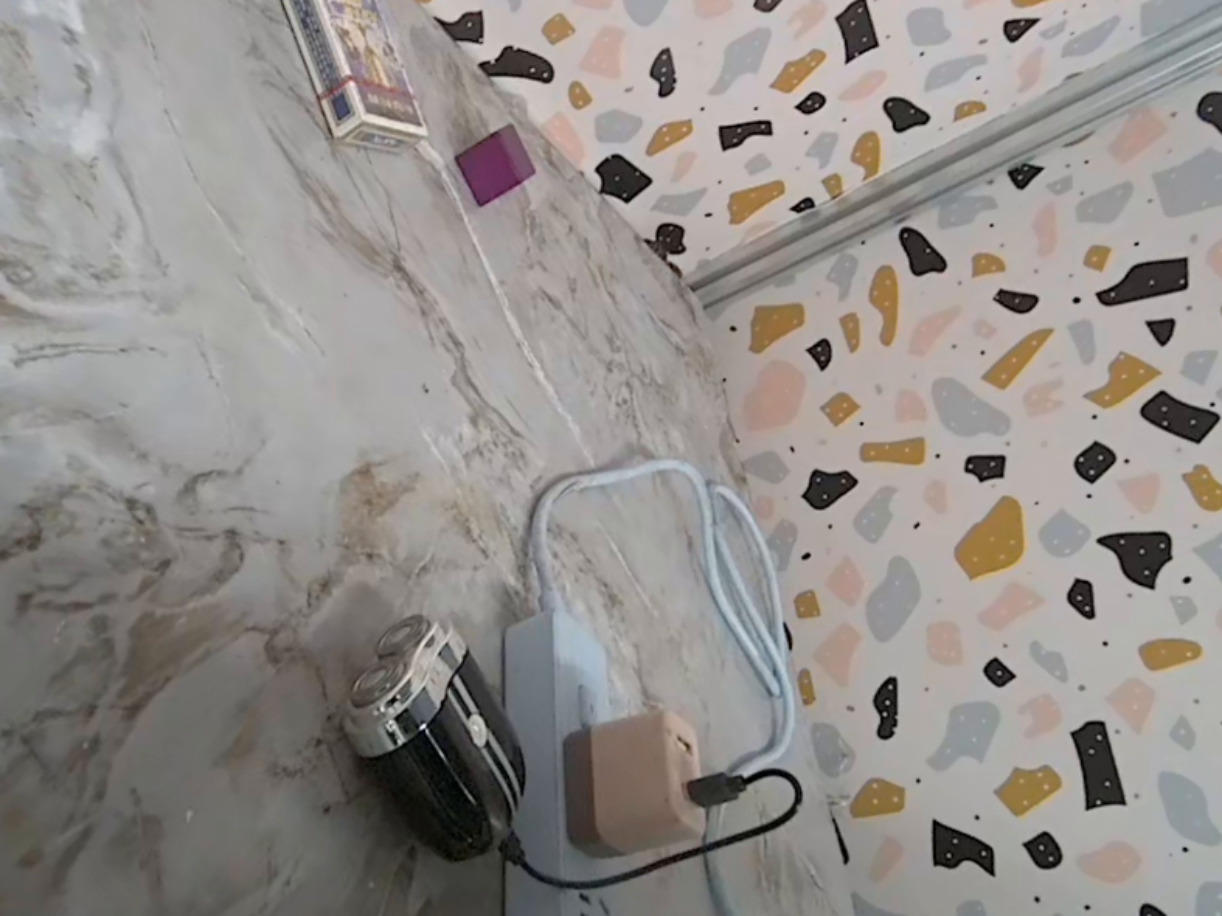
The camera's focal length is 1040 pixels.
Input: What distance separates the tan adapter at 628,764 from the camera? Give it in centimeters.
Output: 38.0
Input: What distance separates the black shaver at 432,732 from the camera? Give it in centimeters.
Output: 32.9
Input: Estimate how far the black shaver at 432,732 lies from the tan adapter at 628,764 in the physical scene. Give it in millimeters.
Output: 89
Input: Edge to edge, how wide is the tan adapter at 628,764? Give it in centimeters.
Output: 4.9
